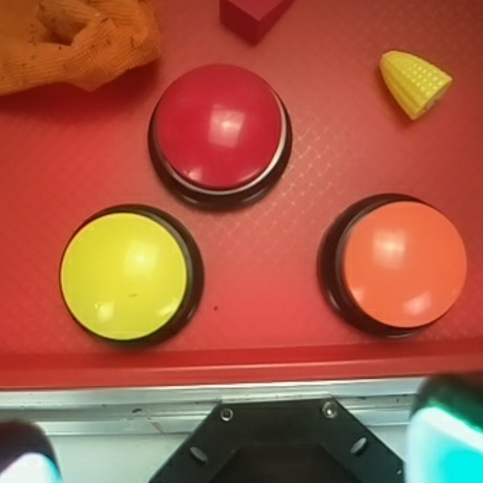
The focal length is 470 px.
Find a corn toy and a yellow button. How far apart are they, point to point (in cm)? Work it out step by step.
Corn toy: at (416, 83), depth ≈ 26.3 cm
Yellow button: at (129, 277), depth ≈ 24.6 cm
Difference in the image plane ≈ 19.6 cm
Depth difference = 26.3 - 24.6 = 1.7 cm
Total distance = sqrt(difference in the image plane^2 + depth difference^2) = sqrt(19.6^2 + 1.7^2) = 19.7 cm
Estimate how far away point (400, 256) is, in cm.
25.1
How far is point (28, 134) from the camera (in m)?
0.284
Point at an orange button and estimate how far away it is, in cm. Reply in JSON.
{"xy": [402, 261], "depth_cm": 25.1}
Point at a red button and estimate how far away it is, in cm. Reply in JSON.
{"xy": [218, 132], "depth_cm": 24.9}
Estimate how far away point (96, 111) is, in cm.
28.5
